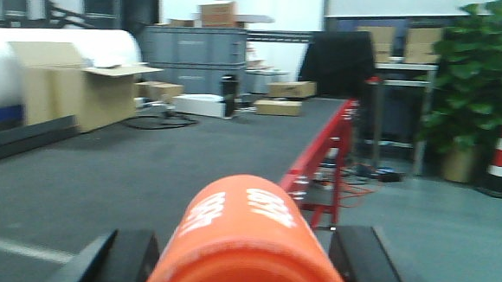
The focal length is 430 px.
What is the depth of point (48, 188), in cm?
112.2
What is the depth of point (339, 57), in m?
2.950
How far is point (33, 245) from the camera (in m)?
0.772
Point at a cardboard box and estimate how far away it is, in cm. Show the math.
Location: (295, 89)
Edge pixels: (269, 89), (316, 89)
Apparent size = 316 - 269 = 47 px
Physical size ≈ 32.2 cm
Depth = focal length * physical size / apparent size = 430 * 32.2 / 47 = 294.6 cm
